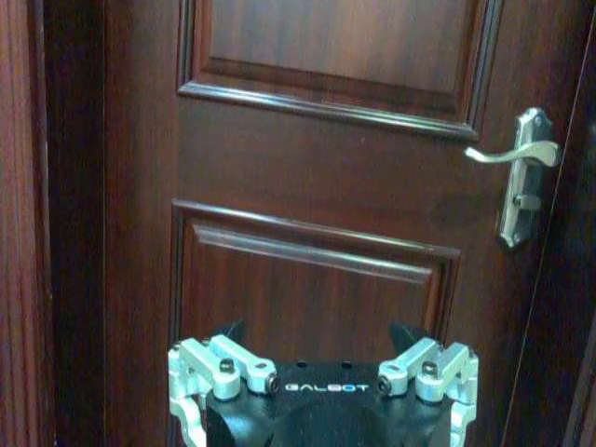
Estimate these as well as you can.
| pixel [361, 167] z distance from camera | 18.2 inches |
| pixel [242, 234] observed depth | 19.4 inches |
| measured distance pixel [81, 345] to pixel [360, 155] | 19.6 inches |
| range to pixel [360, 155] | 18.1 inches |
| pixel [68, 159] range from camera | 16.8 inches |
